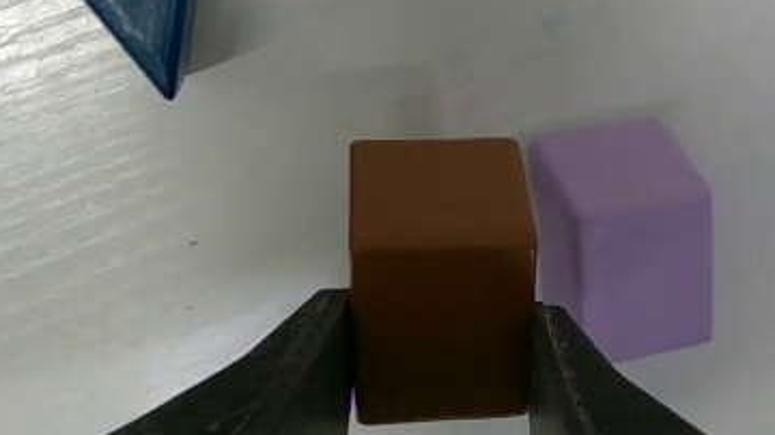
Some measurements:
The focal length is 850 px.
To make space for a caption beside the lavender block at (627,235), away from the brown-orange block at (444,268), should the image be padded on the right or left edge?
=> Right.
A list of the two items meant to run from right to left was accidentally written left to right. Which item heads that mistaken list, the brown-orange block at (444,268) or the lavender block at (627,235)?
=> The brown-orange block.
